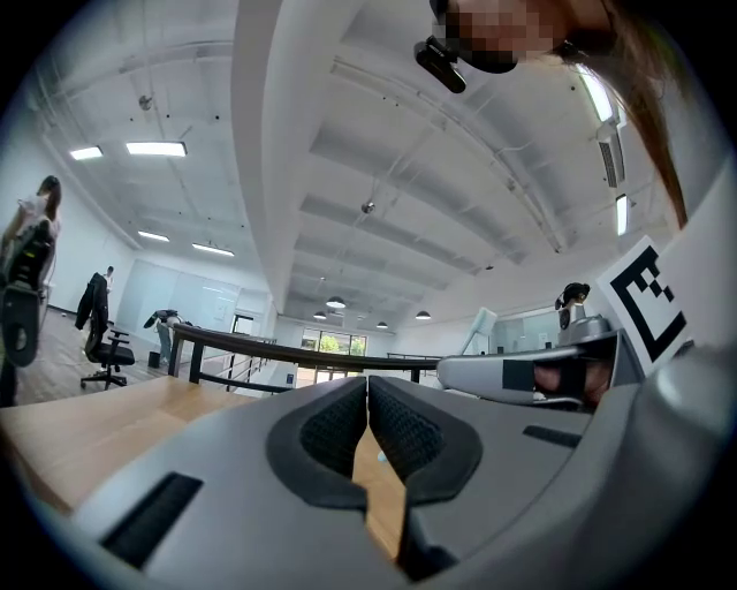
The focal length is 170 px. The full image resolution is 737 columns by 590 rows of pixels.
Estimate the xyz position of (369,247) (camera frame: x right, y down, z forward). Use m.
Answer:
(0.004, -1.367, 4.979)

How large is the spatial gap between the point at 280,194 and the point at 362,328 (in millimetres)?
6473

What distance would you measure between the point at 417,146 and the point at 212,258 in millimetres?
6554

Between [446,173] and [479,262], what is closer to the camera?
[446,173]

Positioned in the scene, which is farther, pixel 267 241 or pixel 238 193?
pixel 238 193

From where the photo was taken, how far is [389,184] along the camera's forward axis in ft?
8.86

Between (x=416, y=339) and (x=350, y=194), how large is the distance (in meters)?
6.16

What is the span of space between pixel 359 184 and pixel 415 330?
6159 millimetres

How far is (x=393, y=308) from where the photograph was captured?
797.6 cm

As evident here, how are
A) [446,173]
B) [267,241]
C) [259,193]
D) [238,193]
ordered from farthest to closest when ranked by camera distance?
[238,193] > [446,173] > [267,241] > [259,193]

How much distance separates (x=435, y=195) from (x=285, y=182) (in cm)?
263.1

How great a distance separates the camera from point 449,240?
4.29 m

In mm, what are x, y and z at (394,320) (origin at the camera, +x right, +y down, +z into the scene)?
(1198, 1274, 8068)

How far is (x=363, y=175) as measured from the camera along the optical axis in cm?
278.3

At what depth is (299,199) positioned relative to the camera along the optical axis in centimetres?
318.6

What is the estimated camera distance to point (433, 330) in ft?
22.30

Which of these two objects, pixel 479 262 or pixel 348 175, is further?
pixel 479 262

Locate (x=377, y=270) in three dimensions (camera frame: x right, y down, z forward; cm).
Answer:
(27.3, -78.9, 573.4)

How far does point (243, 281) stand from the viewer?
5.17m

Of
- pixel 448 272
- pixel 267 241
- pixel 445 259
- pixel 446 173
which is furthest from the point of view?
pixel 448 272

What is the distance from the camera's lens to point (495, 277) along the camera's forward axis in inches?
205.18

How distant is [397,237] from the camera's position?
14.295 ft

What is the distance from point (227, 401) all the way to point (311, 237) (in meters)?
4.74
